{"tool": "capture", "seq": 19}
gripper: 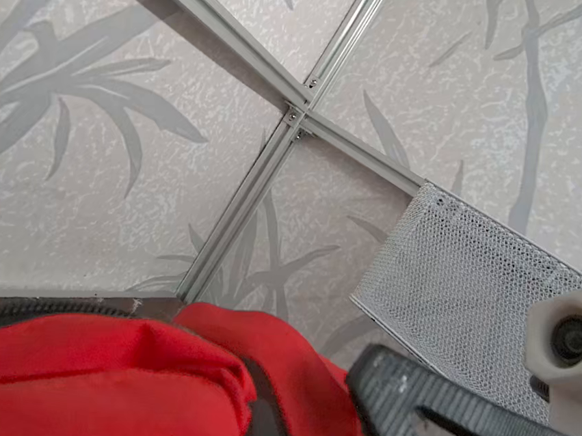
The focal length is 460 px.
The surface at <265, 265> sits 82 cm from the camera.
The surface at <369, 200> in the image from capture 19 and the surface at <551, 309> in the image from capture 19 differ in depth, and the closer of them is the surface at <551, 309> in the image from capture 19.
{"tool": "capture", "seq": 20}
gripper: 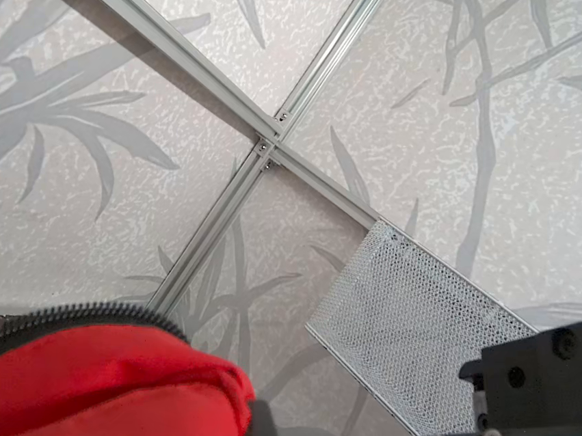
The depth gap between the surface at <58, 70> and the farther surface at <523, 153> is 24 cm.
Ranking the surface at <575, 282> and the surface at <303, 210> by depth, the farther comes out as the surface at <303, 210>.
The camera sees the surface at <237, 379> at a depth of 10 cm.
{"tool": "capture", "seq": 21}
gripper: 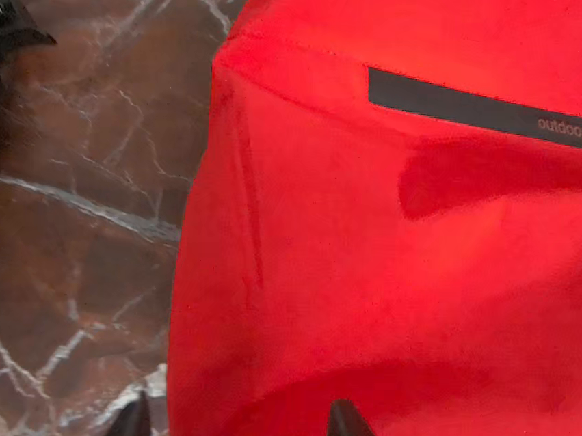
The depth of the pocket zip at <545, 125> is 22 cm.
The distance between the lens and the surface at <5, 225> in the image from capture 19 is 50 cm.
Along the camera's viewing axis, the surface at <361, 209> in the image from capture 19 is 76 cm out.
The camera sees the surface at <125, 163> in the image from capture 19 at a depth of 59 cm.
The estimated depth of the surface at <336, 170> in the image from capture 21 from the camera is 19 cm.
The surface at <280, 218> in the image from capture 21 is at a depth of 17 cm.
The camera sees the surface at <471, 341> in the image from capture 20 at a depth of 68 cm.
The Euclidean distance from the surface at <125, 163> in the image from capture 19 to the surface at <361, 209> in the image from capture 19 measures 37 cm.
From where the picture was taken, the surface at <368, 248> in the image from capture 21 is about 18 cm away.
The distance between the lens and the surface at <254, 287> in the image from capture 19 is 82 cm.
